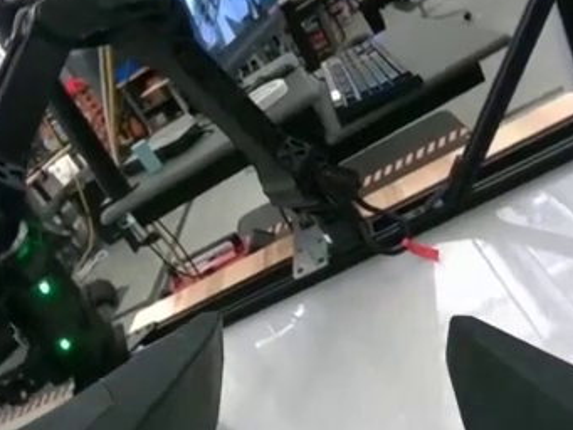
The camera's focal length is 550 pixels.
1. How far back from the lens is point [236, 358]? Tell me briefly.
64.1 cm.
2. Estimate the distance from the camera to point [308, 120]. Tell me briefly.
About 99.5 cm.
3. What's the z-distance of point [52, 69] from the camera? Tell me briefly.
Close to 44.2 cm.
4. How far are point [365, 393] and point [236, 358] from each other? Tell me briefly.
Somewhere around 20.5 cm.
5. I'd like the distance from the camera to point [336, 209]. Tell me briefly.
65.6 cm or so.
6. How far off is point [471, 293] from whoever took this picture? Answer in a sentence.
I'd estimate 52.2 cm.
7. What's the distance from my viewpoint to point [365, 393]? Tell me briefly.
About 48.4 cm from the camera.
